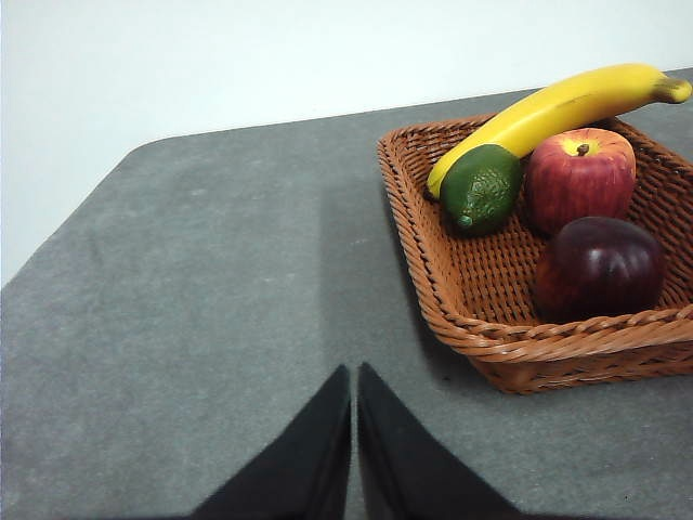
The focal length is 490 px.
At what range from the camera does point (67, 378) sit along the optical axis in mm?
305

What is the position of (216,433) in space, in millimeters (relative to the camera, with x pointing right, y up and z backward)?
(-72, -90, -258)

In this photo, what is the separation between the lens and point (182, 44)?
25.16 inches

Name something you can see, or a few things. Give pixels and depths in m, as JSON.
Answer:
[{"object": "red apple", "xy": [582, 179], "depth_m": 0.310}, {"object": "banana", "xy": [563, 108], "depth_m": 0.386}, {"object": "green fruit", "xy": [482, 190], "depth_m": 0.341}, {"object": "wicker basket", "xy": [509, 347], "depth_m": 0.202}, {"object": "plum", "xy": [598, 268], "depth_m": 0.243}]

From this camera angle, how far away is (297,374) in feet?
0.938

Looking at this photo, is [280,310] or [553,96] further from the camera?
[553,96]

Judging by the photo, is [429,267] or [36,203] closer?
[429,267]

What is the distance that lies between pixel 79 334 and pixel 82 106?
0.456m

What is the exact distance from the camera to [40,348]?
33.2 centimetres

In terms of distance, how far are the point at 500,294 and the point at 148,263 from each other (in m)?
0.282

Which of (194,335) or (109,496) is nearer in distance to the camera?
(109,496)

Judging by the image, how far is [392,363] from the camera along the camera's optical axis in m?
0.285

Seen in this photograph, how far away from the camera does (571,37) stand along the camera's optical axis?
66.9 centimetres

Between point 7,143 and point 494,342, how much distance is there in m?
0.750

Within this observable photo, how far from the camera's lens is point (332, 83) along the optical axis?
2.225 feet

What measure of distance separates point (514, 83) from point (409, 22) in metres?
0.174

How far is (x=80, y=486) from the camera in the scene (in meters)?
0.240

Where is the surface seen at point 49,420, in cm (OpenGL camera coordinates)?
(-17.2, -9.0, -27.8)
